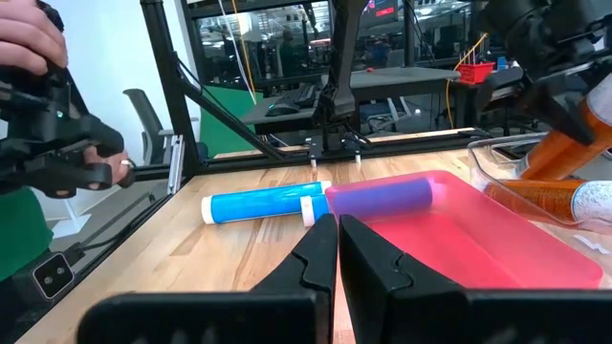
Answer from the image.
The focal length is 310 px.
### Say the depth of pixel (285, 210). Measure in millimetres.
Estimated at 505mm.

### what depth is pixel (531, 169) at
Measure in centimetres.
37.8cm or so.

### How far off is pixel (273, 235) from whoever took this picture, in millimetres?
467mm or so.

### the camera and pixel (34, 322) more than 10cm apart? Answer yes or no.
Yes

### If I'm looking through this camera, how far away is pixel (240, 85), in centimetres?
Approximately 402.2cm.

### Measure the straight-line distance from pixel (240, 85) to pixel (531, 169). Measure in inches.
Looks like 157.3in.

